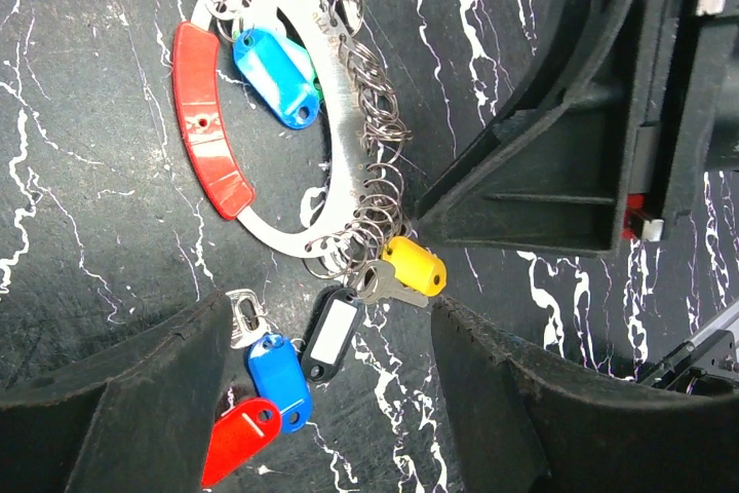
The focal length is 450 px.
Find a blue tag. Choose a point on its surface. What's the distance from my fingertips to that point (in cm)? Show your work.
Where the fingertips would meet: pixel (329, 303), depth: about 14.9 cm
Blue tag: pixel (279, 380), depth: about 20.1 cm
Forward = object depth - fingertip depth = 20.1 - 14.9 = 5.2 cm
Right of the fingertips: about -2.3 cm
Down from the fingertips: about 4.1 cm
Total distance = sqrt(forward^2 + right^2 + down^2) = sqrt(5.2^2 + (-2.3)^2 + 4.1^2) = 7.0 cm
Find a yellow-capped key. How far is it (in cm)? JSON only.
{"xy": [415, 265], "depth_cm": 23.8}
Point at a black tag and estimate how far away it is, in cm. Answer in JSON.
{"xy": [331, 334], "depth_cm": 21.4}
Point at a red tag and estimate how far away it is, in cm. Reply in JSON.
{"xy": [238, 437], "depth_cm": 18.6}
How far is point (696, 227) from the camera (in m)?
0.412
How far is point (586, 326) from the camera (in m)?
0.326
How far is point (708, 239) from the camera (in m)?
0.425
